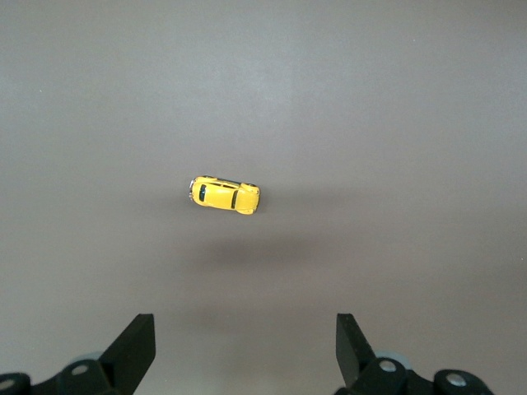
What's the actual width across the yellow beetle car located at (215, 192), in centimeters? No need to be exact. About 4 cm
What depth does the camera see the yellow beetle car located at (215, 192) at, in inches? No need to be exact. About 19 in
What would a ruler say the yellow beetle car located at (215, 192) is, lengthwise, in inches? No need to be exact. About 4 in
